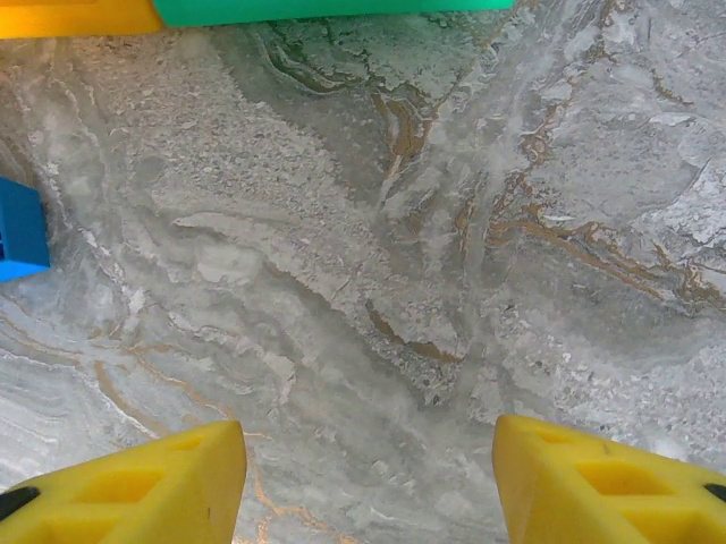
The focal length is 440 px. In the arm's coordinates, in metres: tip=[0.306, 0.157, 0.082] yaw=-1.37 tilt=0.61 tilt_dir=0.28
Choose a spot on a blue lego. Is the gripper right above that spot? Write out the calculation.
Blue lego: pixel (24, 246)
Going straight down, the gripper lands at: (379, 402)
Gap right in the picture ≈ -0.128 m
Gap up in the picture ≈ 0.059 m
Picture right, in the arm's axes = (cos(yaw), sin(yaw)) = (cos(-1.37), sin(-1.37)) = (0.199, -0.980)
Picture up, in the arm's axes = (-sin(yaw), cos(yaw)) = (0.980, 0.199)
Move = gap right · picture right + gap up · picture up = -0.128 · (0.199, -0.980) + 0.059 · (0.980, 0.199) = (0.032, 0.137) m
Target = tip + move = (0.306, 0.157) + (0.032, 0.137) = (0.338, 0.294) m
Distance to move = √(0.032² + 0.137²) = 0.141 m
Lined up (within 0.02 m)? 0.141 ≥ 0.02, so no
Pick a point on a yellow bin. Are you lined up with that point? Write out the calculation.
Yellow bin: pixel (41, 23)
Going straight down, the gripper lands at: (379, 402)
Gap right in the picture ≈ -0.115 m
Gap up in the picture ≈ 0.136 m
Picture right, in the arm's axes = (cos(yaw), sin(yaw)) = (cos(-1.37), sin(-1.37)) = (0.199, -0.980)
Picture up, in the arm's axes = (-sin(yaw), cos(yaw)) = (0.980, 0.199)
Move = gap right · picture right + gap up · picture up = -0.115 · (0.199, -0.980) + 0.136 · (0.980, 0.199) = (0.110, 0.140) m
Target = tip + move = (0.306, 0.157) + (0.110, 0.140) = (0.416, 0.297) m
Distance to move = √(0.110² + 0.140²) = 0.178 m
Lined up (within 0.02 m)? 0.178 ≥ 0.02, so no
